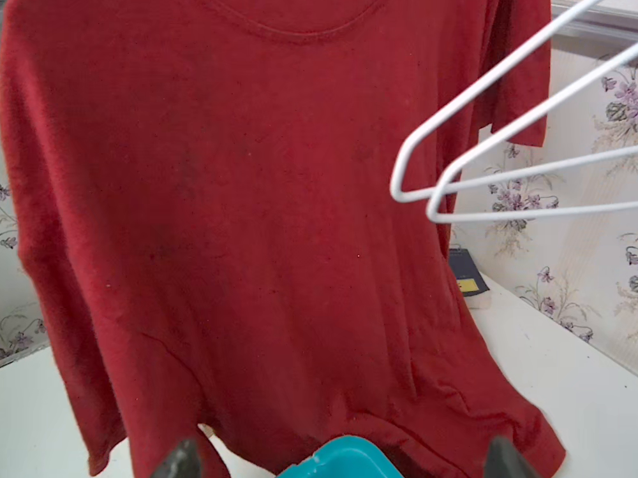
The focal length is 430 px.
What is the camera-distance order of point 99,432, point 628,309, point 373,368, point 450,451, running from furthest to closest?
1. point 628,309
2. point 450,451
3. point 373,368
4. point 99,432

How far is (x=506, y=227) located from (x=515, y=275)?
74mm

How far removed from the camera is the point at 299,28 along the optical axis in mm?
240

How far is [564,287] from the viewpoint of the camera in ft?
2.063

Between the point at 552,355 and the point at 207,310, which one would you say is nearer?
the point at 207,310

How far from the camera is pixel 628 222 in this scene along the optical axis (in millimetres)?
534

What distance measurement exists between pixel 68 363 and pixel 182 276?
0.071 metres

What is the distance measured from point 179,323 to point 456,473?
32.6 centimetres

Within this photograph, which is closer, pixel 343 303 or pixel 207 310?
pixel 207 310

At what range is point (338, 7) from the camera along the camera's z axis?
0.249 metres

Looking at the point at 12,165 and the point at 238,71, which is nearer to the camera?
the point at 12,165

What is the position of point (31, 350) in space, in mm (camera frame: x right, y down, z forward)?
(-415, 149, 652)

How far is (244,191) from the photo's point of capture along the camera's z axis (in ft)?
0.886

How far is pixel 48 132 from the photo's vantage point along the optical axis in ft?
0.624

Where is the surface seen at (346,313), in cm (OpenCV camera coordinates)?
(2.4, 5.7, 35.7)

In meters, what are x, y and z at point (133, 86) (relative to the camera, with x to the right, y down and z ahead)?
(-0.088, -0.068, 0.206)

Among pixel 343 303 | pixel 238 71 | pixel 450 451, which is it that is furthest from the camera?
pixel 450 451

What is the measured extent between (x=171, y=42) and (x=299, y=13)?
0.072 metres

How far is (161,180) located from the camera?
0.772 feet

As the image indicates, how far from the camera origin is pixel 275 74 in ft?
0.807

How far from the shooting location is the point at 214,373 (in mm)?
312

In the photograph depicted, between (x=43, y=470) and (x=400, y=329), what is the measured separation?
15.49 inches

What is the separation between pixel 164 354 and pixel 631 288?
1.913 feet
